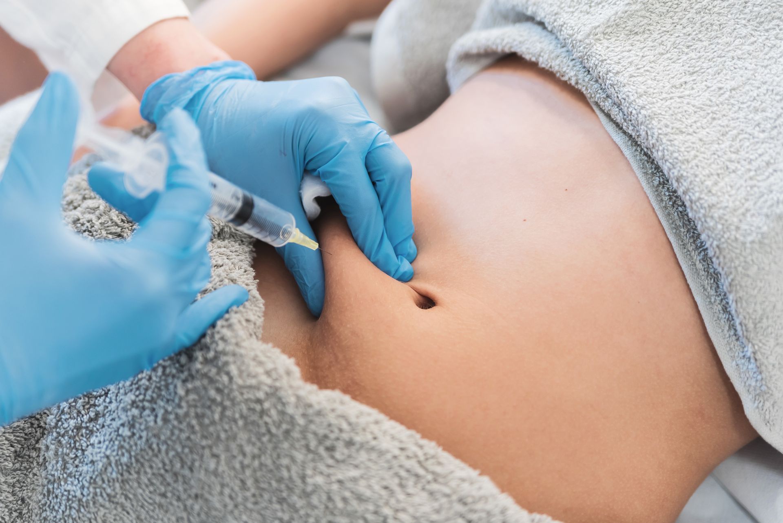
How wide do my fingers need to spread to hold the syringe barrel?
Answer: 17 millimeters
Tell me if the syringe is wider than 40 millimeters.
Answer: No
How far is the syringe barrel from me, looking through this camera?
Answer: 315 millimeters
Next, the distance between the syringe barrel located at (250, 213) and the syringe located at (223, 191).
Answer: 16 millimeters
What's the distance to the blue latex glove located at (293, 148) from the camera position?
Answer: 351 millimeters
